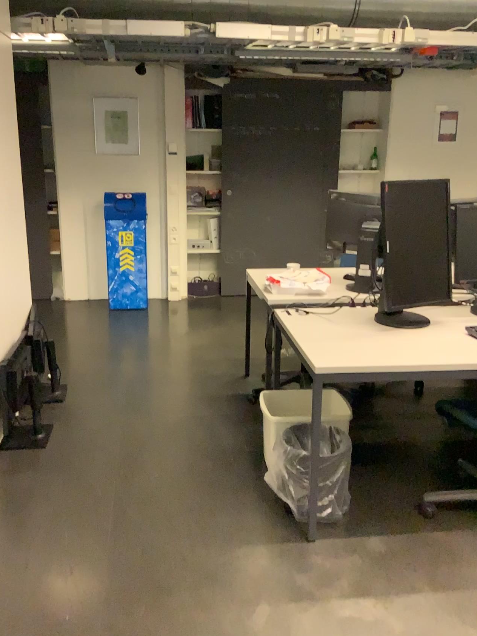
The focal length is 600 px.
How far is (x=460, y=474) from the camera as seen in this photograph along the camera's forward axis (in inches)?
109

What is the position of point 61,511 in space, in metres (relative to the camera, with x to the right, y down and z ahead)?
(-0.75, 0.82, 2.57)

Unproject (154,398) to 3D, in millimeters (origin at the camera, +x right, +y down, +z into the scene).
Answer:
(-518, 495, 3746)

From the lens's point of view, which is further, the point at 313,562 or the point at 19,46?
the point at 19,46

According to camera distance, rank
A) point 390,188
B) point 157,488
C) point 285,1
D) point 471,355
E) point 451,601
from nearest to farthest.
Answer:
point 451,601 → point 471,355 → point 390,188 → point 157,488 → point 285,1

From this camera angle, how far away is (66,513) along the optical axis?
255 cm

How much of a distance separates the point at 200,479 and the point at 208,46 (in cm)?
290

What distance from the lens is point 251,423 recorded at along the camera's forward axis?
343cm

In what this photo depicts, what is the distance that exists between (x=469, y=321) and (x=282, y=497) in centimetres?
115

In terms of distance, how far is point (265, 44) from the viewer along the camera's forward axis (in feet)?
13.0

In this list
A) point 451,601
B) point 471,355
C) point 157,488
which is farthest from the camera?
point 157,488

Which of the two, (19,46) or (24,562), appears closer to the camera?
(24,562)

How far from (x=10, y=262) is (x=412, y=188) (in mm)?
2022

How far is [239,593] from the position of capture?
6.99ft

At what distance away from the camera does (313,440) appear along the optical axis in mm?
2622

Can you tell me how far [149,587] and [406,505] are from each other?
3.86 feet

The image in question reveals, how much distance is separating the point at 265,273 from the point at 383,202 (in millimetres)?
1217

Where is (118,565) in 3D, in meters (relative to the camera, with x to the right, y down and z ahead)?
(-0.45, 0.91, 2.26)

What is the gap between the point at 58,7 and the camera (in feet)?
11.7

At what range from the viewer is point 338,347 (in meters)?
2.47

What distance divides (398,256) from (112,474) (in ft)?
5.42

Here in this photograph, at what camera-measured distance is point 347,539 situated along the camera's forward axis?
95.5 inches

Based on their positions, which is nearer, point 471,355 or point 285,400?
point 471,355
